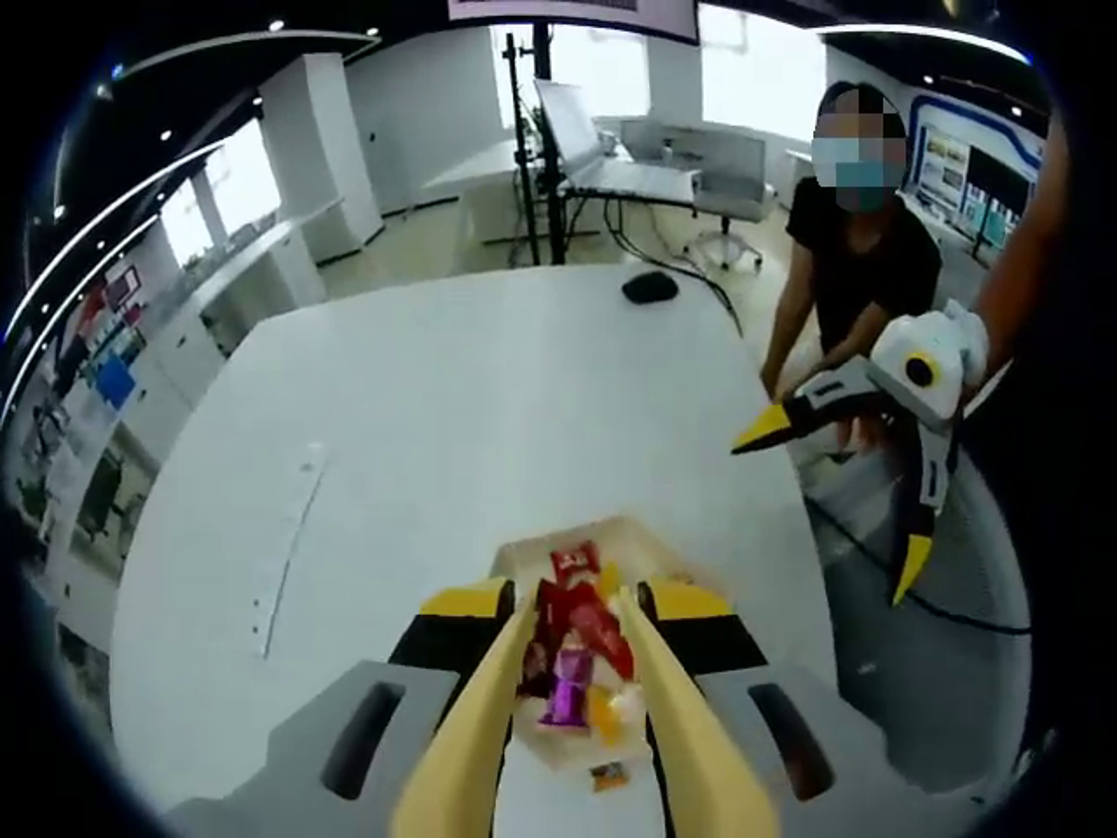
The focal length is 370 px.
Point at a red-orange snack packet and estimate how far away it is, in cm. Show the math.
Location: (576, 566)
Endpoints: (555, 571), (597, 559)
Apparent size = √((597 - 555)² + (571 - 559)²) = 44 px
Real size ≈ 3.7 cm
Depth = focal length · real size / apparent size = 370 · 3.7 / 44 = 31.1 cm
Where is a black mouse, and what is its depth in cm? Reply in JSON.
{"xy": [653, 287], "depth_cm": 57.4}
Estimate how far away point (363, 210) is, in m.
3.09
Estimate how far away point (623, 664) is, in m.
0.23
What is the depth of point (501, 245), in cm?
238.3
